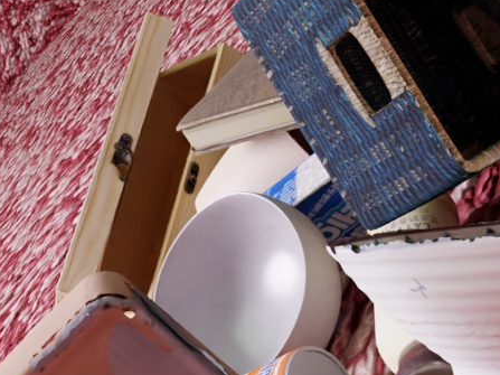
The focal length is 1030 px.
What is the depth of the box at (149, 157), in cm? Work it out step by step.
Edges: (151, 14), (58, 300)
True size ≈ 25.7 cm
Apparent size = √((151 - 58)² + (300 - 14)²) = 301 px
Distance = focal length · true size / apparent size = 1030 · 25.7 / 301 = 87.9 cm
